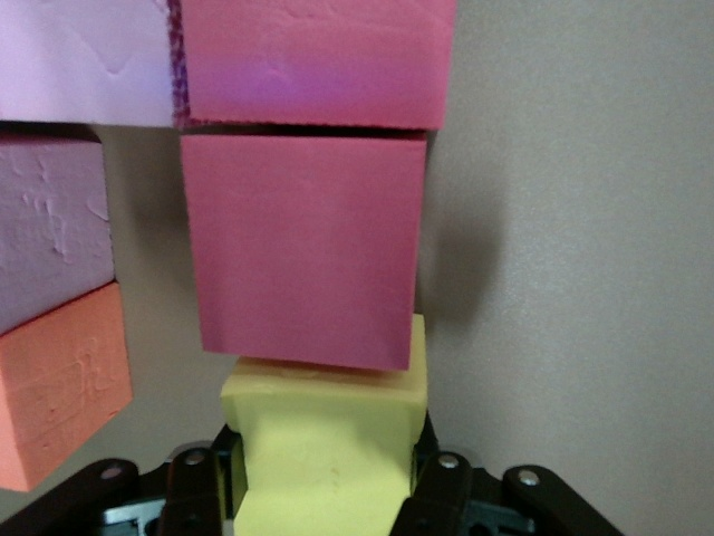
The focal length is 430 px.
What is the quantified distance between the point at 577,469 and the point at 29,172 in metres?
0.239

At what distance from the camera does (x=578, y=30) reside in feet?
0.440

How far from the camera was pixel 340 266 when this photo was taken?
108 millimetres

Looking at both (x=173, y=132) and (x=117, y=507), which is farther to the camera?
(x=173, y=132)

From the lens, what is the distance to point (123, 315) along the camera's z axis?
196mm

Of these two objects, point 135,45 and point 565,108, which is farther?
point 565,108

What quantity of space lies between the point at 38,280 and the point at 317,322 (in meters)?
0.109

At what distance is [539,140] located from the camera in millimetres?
146

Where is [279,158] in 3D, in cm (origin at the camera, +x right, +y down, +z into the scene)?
(-1.9, -2.7, 10.2)

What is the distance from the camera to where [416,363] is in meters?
0.136

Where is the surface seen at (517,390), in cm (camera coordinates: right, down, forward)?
(6.5, 4.8, 17.8)

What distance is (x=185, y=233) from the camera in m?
0.177

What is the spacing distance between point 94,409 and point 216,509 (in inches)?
5.08

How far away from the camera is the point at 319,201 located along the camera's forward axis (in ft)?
0.338

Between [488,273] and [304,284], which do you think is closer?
[304,284]

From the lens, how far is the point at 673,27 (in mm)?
130

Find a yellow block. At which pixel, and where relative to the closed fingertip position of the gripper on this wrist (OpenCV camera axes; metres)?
(329,446), offset (0.001, -0.010, -0.034)

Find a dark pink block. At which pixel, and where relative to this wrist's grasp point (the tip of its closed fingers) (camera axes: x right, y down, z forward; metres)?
(300, 262), offset (-0.005, -0.065, -0.055)

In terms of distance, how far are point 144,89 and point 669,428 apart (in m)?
0.218
